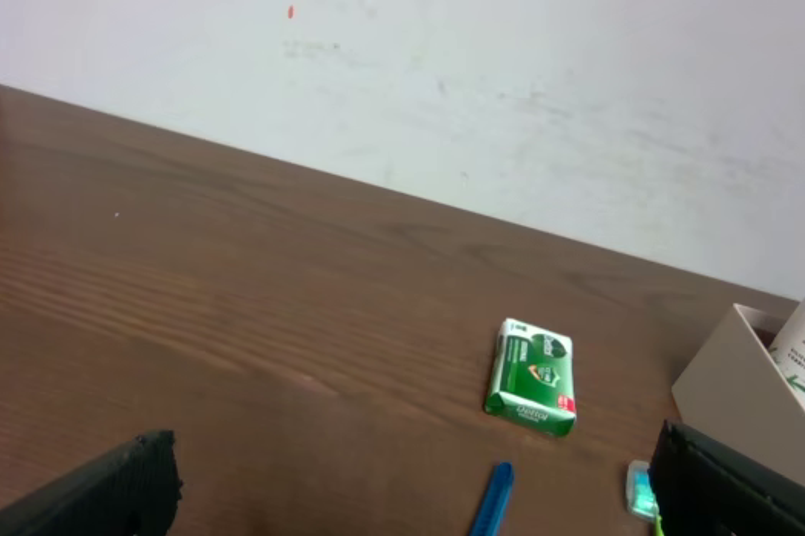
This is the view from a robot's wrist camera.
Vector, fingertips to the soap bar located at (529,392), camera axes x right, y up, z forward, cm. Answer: (8.3, -4.3, 23.5)
